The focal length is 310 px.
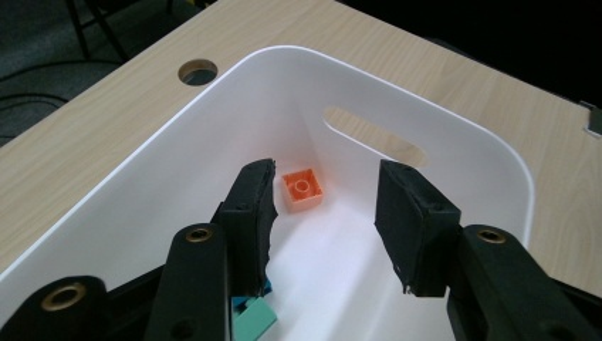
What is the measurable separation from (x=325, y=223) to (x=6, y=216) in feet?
0.968

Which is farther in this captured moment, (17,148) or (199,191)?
(17,148)

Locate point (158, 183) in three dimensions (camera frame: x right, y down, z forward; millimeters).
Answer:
(-83, 8, 179)

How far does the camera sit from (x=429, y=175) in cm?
22.1

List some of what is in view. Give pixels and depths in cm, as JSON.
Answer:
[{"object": "orange studded brick", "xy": [303, 191], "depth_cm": 29.1}]

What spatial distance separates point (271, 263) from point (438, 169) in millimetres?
156

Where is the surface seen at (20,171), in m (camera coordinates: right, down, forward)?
(-0.281, 0.001, 0.306)

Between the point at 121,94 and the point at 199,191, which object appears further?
the point at 121,94

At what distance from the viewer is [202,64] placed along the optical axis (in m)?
0.409

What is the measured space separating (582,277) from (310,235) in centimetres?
25.9

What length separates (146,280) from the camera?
0.067m

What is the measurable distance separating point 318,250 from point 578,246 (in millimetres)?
259

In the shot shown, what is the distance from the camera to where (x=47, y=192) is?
0.297 meters

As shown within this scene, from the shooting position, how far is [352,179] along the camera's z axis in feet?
0.912

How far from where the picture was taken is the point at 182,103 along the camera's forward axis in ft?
1.198

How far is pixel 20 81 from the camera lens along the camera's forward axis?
1.196 meters

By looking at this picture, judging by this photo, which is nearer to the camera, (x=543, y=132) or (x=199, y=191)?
(x=199, y=191)

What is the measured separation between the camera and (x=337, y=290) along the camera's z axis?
262mm
